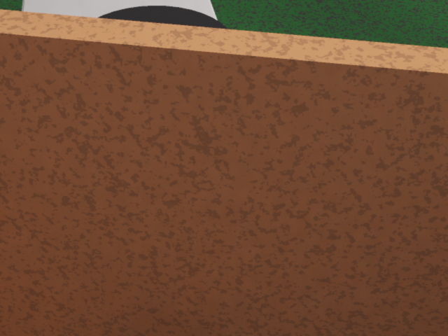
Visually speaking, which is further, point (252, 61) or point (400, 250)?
point (400, 250)

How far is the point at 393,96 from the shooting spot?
0.147 metres

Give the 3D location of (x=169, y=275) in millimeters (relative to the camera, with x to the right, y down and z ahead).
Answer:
(-17, 32, 199)

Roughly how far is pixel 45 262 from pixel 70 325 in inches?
1.28

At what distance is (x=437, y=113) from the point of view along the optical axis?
5.85 inches

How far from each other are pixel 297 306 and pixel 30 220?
0.083 m

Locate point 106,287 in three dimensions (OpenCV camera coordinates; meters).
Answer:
(-0.037, 0.038, 0.207)

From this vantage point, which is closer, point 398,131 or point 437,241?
point 398,131

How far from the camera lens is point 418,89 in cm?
14.5

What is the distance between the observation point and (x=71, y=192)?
0.595 ft

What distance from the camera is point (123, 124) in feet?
0.536

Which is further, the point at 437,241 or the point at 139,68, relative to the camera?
the point at 437,241

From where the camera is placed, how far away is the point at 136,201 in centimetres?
18.1

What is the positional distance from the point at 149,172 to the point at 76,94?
0.093 ft

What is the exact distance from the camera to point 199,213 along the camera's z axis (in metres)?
0.180

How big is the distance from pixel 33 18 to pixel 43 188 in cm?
4.9

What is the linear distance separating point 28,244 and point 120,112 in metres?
0.063

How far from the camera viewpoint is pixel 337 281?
0.191 m

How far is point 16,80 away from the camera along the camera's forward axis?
0.159 m

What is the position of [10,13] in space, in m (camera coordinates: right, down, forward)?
(-0.051, -0.037, 0.158)

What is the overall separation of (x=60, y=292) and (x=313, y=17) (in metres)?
2.367
